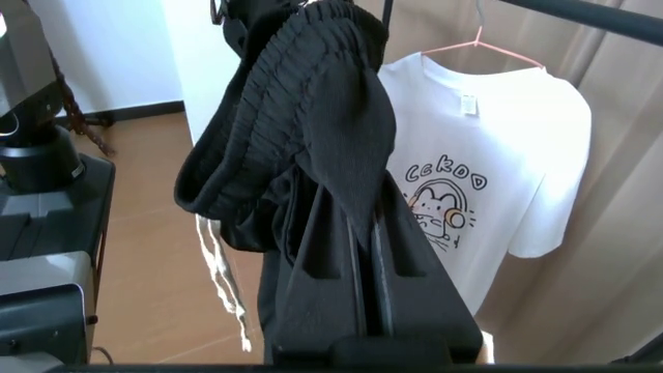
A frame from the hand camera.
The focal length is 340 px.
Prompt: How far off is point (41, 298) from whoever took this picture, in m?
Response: approx. 0.372 metres

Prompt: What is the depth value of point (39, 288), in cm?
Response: approx. 37.3 centimetres

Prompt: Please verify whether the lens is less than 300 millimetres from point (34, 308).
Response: no

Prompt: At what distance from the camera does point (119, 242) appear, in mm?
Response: approx. 1513 millimetres

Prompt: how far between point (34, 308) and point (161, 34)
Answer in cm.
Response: approx. 225.0 centimetres

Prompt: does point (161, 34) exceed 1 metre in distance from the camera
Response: yes

